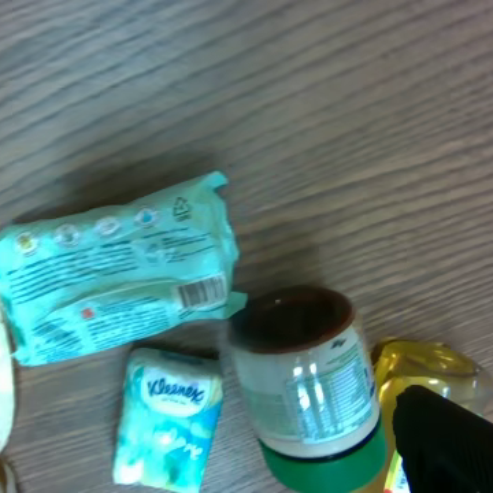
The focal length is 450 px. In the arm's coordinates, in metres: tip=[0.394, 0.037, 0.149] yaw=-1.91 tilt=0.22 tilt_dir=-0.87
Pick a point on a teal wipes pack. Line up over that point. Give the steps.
Teal wipes pack: pixel (112, 273)
Spot straight below the gripper: (155, 252)
Offset right in the image ≈ -0.021 m
Offset up in the image ≈ -0.010 m
Image right, in the arm's axes = (cos(yaw), sin(yaw)) = (cos(-1.91), sin(-1.91)) = (-0.333, -0.943)
Image up, in the arm's axes = (-sin(yaw), cos(yaw)) = (0.943, -0.333)
Move = offset right × image right + offset up × image up = -0.021 × (-0.333, -0.943) + (-0.010) × (0.943, -0.333) = (-0.002, 0.023) m
Goal = tip + move = (0.394, 0.037) + (-0.002, 0.023) = (0.392, 0.060) m
Length of the move = √((-0.002)² + 0.023²) = 0.023 m
Lined up already (within 0.02 m)? 0.023 ≥ 0.02, so no
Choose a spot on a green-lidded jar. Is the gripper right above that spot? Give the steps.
Green-lidded jar: pixel (301, 362)
Spot straight below the gripper: (155, 252)
Offset right in the image ≈ 0.062 m
Offset up in the image ≈ -0.040 m
Image right, in the arm's axes = (cos(yaw), sin(yaw)) = (cos(-1.91), sin(-1.91)) = (-0.333, -0.943)
Image up, in the arm's axes = (-sin(yaw), cos(yaw)) = (0.943, -0.333)
Move = offset right × image right + offset up × image up = 0.062 × (-0.333, -0.943) + (-0.040) × (0.943, -0.333) = (-0.058, -0.045) m
Goal = tip + move = (0.394, 0.037) + (-0.058, -0.045) = (0.336, -0.008) m
Length of the move = √((-0.058)² + (-0.045)²) = 0.073 m
Lined up (within 0.02 m)? 0.073 ≥ 0.02, so no
